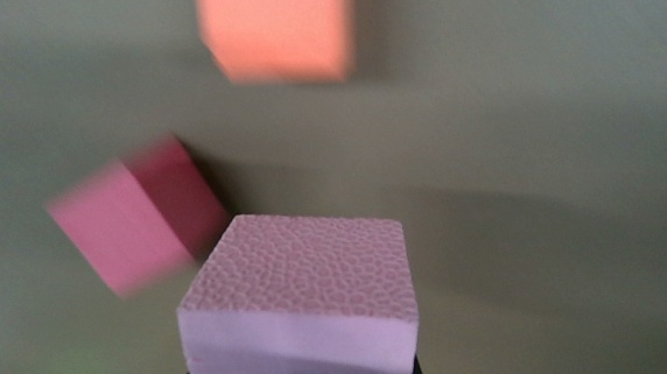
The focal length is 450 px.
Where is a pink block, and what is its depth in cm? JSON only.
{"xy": [142, 216], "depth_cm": 23.9}
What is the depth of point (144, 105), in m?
0.28
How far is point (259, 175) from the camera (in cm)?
28.7
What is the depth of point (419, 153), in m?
0.27
